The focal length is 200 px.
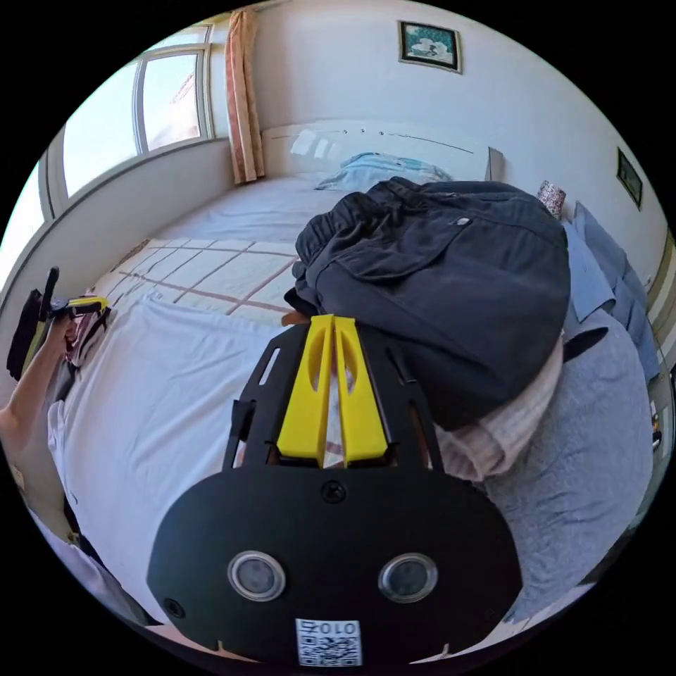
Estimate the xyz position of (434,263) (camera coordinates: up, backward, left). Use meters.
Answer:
(0.071, -0.153, -0.083)

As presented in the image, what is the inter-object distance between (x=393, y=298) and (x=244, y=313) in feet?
0.961

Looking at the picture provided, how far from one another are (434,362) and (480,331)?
0.117 feet

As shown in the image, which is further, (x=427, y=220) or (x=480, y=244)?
(x=427, y=220)

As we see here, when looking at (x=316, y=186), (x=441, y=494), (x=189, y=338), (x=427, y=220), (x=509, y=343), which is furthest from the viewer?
(x=316, y=186)

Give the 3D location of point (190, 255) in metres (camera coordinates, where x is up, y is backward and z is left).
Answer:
(0.287, -0.490, 0.481)

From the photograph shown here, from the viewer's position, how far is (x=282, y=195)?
870 millimetres

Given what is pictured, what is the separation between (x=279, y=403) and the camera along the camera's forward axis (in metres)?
0.072

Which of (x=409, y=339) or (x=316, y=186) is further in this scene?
(x=316, y=186)

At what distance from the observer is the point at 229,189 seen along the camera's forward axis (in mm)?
1149

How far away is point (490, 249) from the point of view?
14.5cm

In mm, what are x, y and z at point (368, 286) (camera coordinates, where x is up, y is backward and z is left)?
(43, -140, -21)

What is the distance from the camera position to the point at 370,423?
0.067m

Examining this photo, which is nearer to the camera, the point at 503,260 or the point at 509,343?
the point at 509,343

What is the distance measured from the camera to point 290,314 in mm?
290

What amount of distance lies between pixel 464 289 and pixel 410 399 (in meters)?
0.099

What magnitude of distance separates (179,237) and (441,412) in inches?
41.46

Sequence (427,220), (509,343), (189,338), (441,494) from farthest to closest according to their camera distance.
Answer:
1. (189,338)
2. (427,220)
3. (509,343)
4. (441,494)

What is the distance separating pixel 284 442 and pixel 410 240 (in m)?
0.196

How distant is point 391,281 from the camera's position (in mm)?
140

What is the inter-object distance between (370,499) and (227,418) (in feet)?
0.789

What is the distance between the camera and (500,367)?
9.5cm

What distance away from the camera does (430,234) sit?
174 mm
